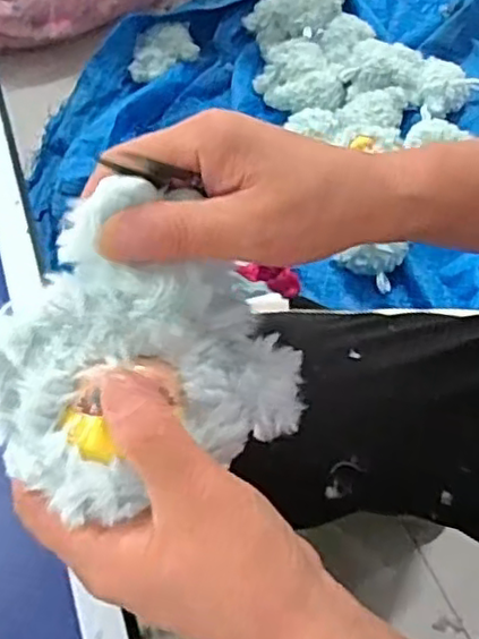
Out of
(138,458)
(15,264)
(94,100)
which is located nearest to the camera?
(138,458)

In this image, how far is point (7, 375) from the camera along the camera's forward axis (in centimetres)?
29.4

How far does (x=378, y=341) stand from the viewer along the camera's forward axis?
0.45m

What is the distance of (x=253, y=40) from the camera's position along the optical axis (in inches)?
47.58

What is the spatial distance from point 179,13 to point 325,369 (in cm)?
101.4

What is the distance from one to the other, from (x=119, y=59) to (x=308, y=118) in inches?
14.54

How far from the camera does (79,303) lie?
0.954ft

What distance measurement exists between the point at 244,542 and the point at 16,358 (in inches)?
4.38

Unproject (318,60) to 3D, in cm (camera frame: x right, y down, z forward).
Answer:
(12.7, -42.2, 108.5)

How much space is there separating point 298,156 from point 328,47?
941 millimetres

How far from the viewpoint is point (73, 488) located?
289mm

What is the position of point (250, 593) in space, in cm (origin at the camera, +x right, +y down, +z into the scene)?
(0.6, 9.7, 27.2)

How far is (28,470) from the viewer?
29.2cm

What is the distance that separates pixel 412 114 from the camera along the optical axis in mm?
1060

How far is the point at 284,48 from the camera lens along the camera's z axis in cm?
114.1

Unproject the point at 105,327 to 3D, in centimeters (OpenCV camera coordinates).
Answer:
(-5.1, 0.2, 29.1)

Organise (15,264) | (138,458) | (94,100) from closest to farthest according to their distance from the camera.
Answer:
(138,458)
(15,264)
(94,100)

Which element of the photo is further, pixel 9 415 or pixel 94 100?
pixel 94 100

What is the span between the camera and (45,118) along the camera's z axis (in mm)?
1191

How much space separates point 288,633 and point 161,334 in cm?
11.9

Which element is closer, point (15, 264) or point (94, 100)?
point (15, 264)

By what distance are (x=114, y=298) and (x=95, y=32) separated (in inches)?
44.17
